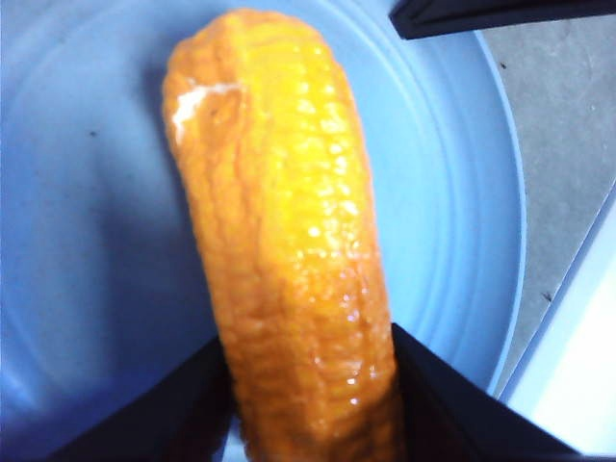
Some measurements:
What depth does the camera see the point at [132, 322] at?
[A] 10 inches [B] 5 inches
[B]
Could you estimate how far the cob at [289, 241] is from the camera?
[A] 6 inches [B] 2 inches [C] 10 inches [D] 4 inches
[D]
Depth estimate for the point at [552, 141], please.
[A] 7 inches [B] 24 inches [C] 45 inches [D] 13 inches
[D]
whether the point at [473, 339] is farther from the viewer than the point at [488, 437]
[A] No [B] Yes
[B]
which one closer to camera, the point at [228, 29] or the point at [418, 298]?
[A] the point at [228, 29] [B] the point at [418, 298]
[A]
